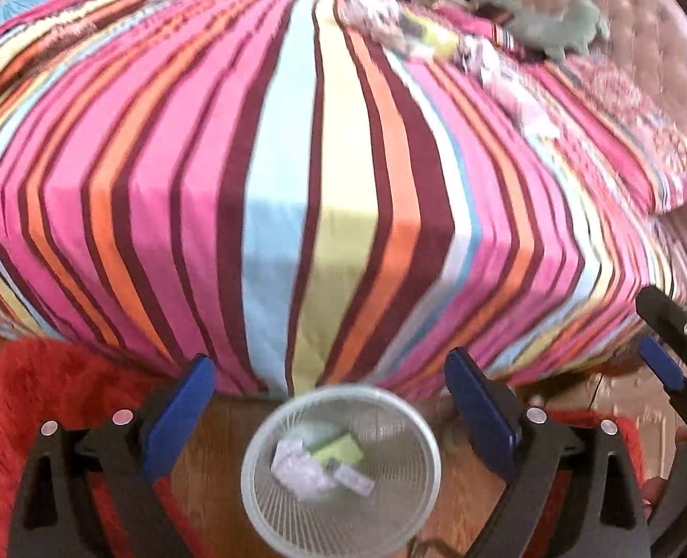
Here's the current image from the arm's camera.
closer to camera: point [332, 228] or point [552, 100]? point [332, 228]
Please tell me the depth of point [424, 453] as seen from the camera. about 33.8 cm
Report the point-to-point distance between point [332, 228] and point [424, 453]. about 33.9 cm
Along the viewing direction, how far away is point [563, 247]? about 19.1 cm
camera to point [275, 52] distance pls about 20.4 cm
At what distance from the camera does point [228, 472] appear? about 43.6 cm
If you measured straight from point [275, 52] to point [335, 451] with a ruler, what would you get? about 56.6 cm
